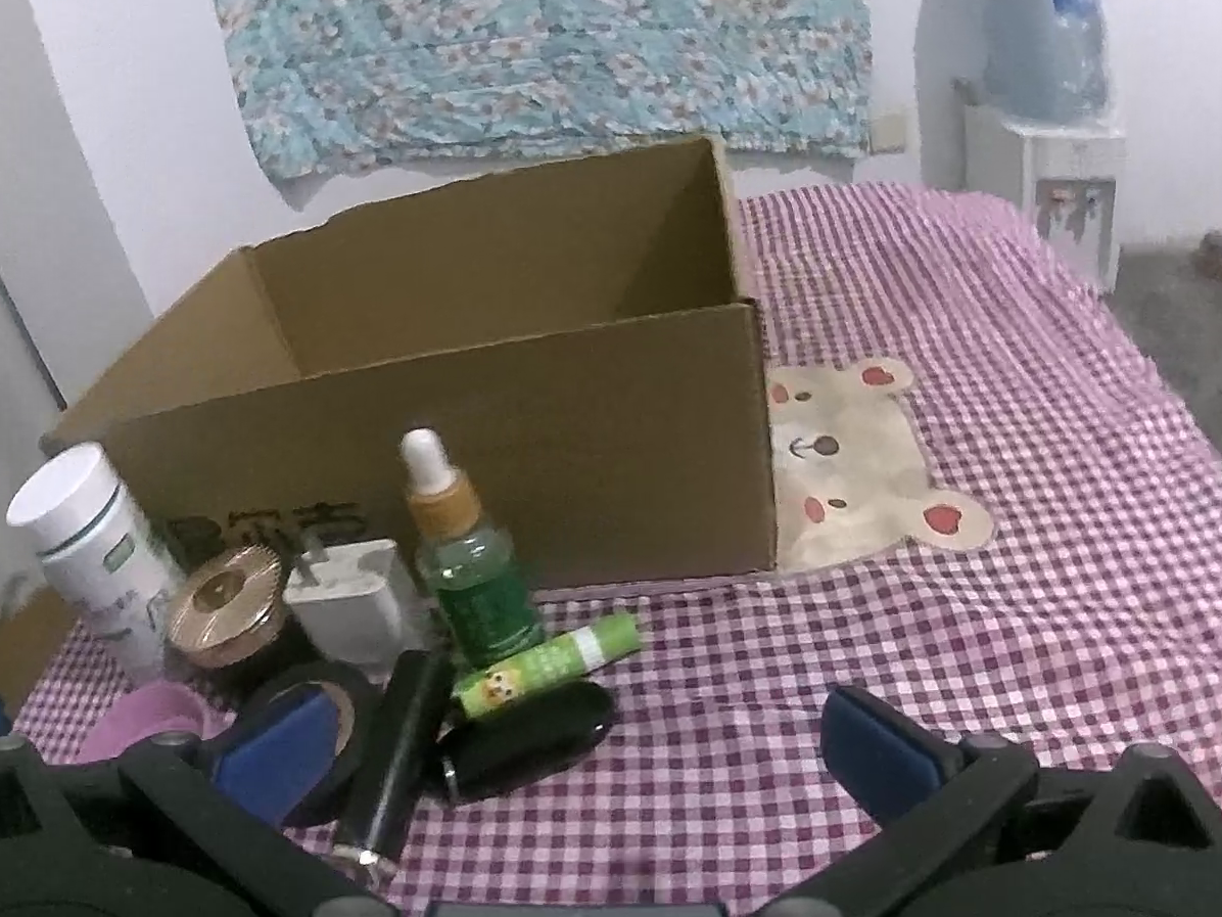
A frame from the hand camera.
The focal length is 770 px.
Someone directly behind the camera, looking where it looks, wants to face the white bottle @ [104, 559]. Should they turn left or right?
left
If the cardboard box @ [382, 320] were pushed to the left in the image, would it end up nearer the photo's centre?
no
With the gripper at the image centre, which of its sides is less likely to bump the white bottle @ [104, 559], left or right?
right
